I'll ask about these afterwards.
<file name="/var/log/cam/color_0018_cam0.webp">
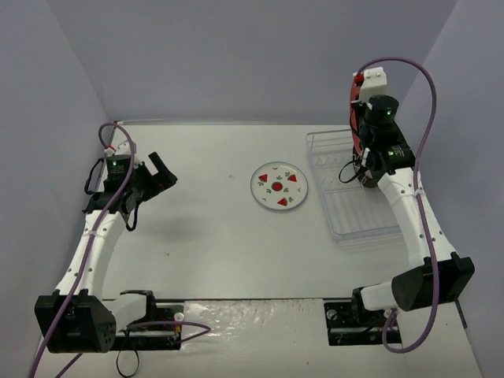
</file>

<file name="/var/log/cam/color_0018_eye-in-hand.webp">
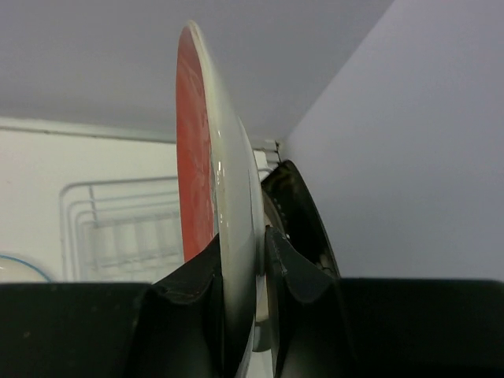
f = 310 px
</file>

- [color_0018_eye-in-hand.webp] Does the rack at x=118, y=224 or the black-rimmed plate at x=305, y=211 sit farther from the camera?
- the rack
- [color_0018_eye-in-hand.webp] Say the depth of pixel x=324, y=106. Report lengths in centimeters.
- 58.8 cm
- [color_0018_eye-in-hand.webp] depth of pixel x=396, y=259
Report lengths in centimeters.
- 43.1 cm
